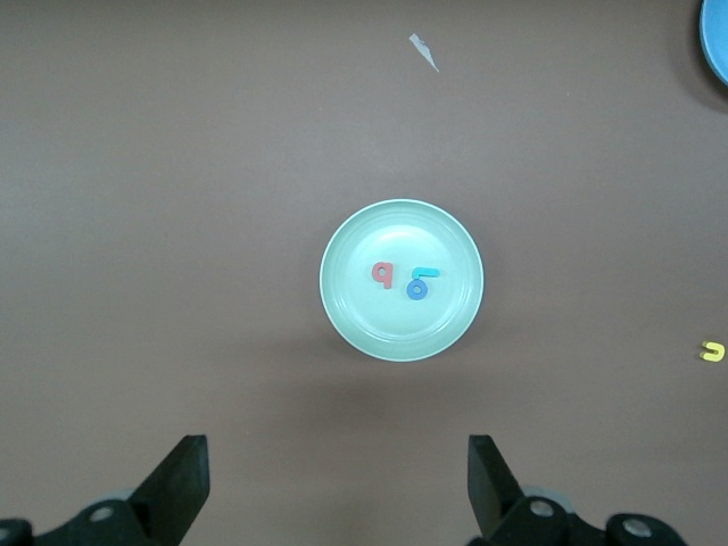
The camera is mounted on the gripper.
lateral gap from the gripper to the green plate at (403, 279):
right 54 millimetres
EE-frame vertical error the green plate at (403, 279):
up 26 millimetres
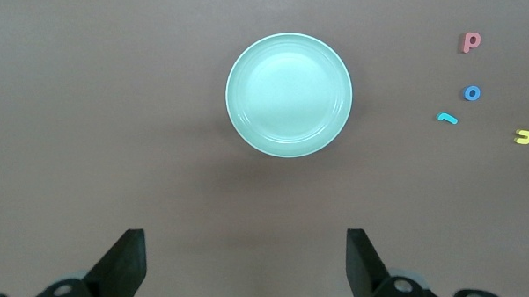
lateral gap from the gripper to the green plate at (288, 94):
right 41 millimetres
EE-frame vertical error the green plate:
up 49 millimetres
